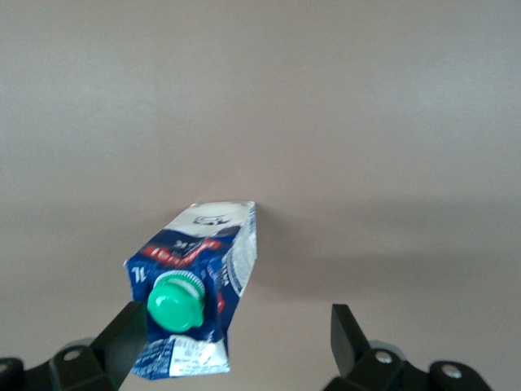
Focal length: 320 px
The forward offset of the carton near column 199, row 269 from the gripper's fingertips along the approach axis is 1.2 inches.
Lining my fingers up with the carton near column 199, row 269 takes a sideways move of 1.1 inches to the left.
